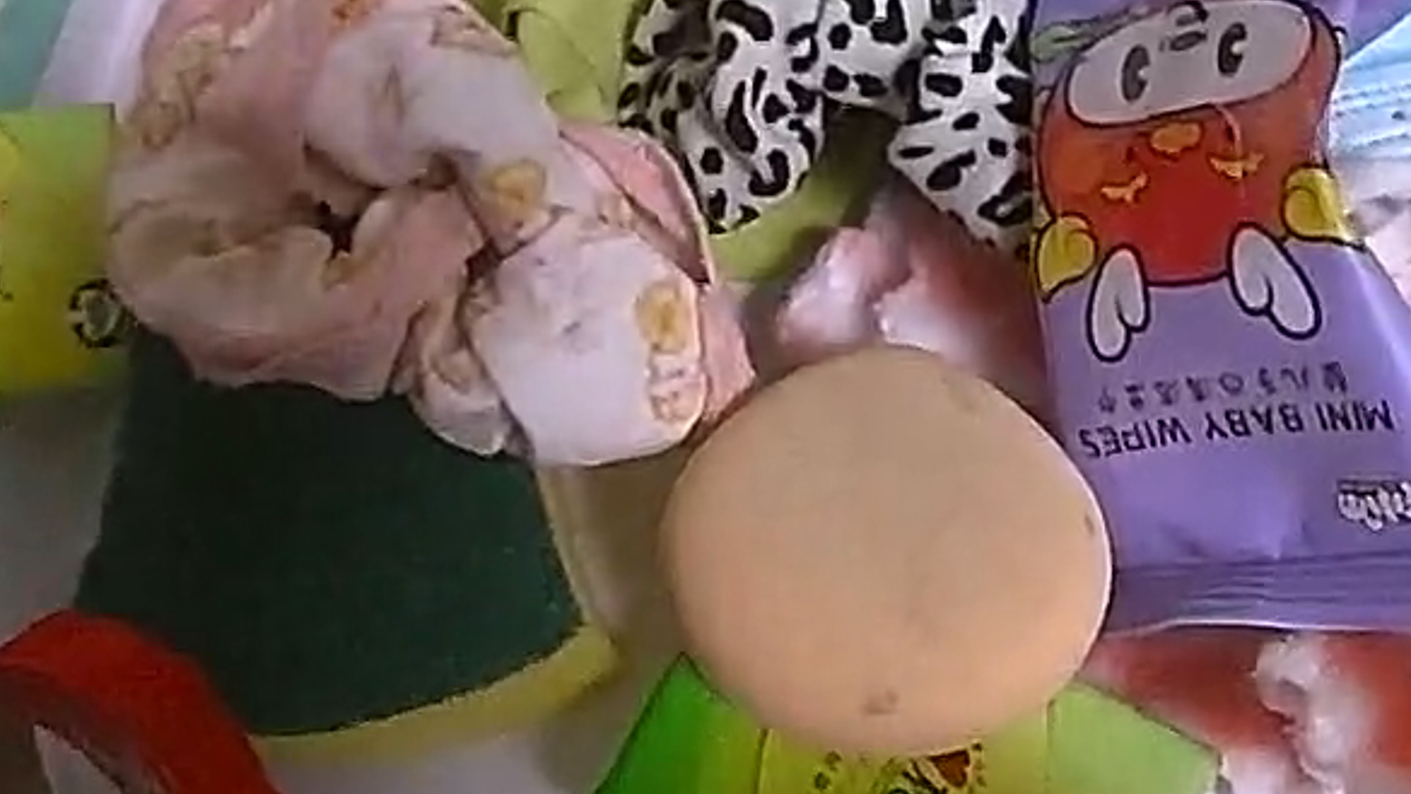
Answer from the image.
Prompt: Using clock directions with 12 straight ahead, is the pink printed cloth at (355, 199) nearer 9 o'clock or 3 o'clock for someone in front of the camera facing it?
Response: 3 o'clock

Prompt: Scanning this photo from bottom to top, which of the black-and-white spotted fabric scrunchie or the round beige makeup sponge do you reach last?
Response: the black-and-white spotted fabric scrunchie

